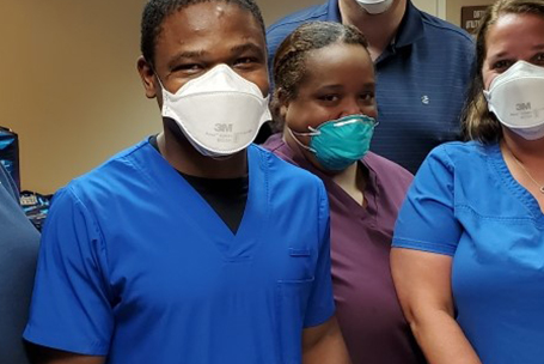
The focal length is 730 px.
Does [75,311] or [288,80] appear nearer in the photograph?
[75,311]

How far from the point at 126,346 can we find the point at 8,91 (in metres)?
2.46

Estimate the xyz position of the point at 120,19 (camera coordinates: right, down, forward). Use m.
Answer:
(-0.64, -0.68, 3.03)

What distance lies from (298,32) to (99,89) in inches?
72.2

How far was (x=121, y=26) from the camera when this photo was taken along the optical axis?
3.04m

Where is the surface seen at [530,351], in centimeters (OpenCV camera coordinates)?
(43, 28, 123)

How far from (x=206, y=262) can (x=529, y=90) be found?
0.67 meters

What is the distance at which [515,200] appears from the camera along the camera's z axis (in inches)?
50.7

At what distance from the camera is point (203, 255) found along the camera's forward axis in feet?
3.36

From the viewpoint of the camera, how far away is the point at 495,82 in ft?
4.38

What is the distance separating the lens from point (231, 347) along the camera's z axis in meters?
1.02

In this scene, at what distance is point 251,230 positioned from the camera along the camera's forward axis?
1070 mm

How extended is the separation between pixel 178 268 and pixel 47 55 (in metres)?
2.34

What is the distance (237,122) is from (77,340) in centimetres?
37

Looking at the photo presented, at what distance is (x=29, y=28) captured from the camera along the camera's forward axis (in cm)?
308

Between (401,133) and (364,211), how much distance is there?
411 mm

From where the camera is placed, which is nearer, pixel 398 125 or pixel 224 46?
pixel 224 46

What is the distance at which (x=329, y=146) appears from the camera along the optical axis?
135cm

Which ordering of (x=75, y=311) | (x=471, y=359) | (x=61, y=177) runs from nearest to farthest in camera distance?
(x=75, y=311) < (x=471, y=359) < (x=61, y=177)

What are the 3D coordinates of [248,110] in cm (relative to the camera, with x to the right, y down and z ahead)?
(-3, -10, 104)

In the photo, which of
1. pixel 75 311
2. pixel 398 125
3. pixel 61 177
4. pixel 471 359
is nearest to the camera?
pixel 75 311

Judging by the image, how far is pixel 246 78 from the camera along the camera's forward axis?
1054 millimetres

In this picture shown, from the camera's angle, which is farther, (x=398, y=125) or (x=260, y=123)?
(x=398, y=125)
